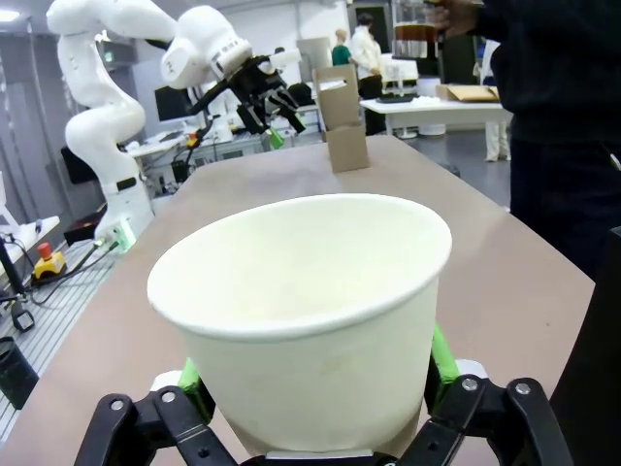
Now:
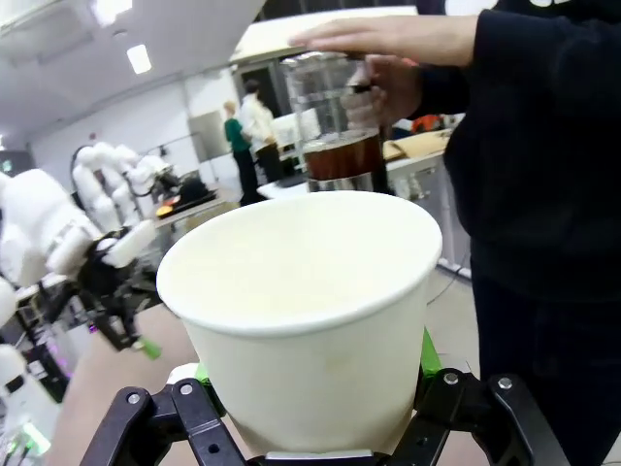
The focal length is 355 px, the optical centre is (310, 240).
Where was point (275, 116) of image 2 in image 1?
[383, 51]
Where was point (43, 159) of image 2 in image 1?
[145, 56]
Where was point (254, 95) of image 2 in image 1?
[366, 28]
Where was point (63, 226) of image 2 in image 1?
[227, 44]
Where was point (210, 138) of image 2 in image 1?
[316, 60]
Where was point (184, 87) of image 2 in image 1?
[298, 10]
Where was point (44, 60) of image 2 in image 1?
out of view
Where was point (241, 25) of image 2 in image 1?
out of view
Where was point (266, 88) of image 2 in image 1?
[378, 25]
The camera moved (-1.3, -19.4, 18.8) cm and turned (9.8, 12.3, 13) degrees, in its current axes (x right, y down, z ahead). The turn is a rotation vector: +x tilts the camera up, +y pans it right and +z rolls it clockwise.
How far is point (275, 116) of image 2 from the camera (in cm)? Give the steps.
Match in image 1: (383, 51)
Lens distortion: too large to triangulate
Depth: about 628.1 cm
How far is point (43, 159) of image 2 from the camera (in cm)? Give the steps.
Match in image 1: (145, 56)
Lens distortion: too large to triangulate
Depth: about 498.4 cm
